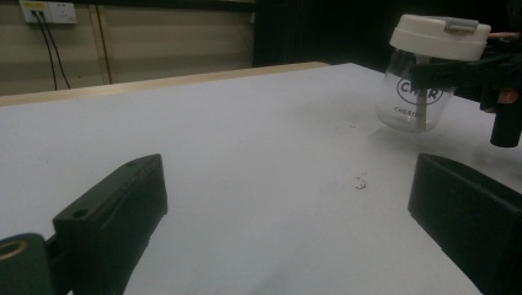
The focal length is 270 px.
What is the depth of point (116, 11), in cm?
124.1
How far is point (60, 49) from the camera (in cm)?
117.3
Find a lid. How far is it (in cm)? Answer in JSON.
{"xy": [448, 38], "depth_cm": 23.8}
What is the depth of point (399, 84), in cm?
27.9
